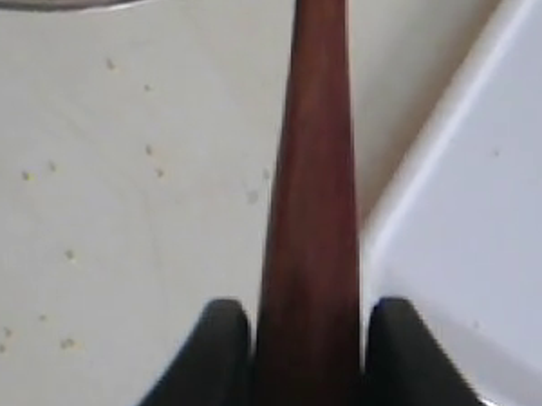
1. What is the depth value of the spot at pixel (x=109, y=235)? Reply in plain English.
The distance between the lens and the spot at pixel (x=109, y=235) is 254 millimetres.
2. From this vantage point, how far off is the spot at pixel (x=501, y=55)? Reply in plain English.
In this image, the depth of the spot at pixel (x=501, y=55) is roughly 297 millimetres.
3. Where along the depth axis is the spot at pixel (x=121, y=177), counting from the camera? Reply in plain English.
By my estimate, the spot at pixel (x=121, y=177) is 250 millimetres from the camera.
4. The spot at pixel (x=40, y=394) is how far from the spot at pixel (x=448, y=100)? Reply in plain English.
The distance from the spot at pixel (x=448, y=100) to the spot at pixel (x=40, y=394) is 152 millimetres.
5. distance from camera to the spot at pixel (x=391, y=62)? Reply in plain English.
The z-distance from the camera to the spot at pixel (x=391, y=62) is 280 millimetres.
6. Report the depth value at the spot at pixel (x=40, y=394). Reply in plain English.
The spot at pixel (x=40, y=394) appears at a camera distance of 258 millimetres.
